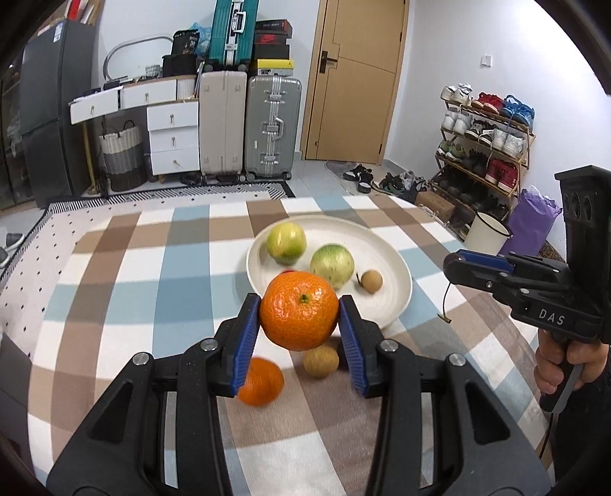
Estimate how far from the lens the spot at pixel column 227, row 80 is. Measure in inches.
50.9 inches.
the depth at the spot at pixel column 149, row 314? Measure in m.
0.233 metres.
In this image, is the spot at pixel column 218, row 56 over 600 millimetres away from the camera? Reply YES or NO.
YES.
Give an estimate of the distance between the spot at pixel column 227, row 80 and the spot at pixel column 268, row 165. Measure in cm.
72.0 centimetres.
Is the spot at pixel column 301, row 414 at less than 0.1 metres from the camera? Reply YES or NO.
NO.
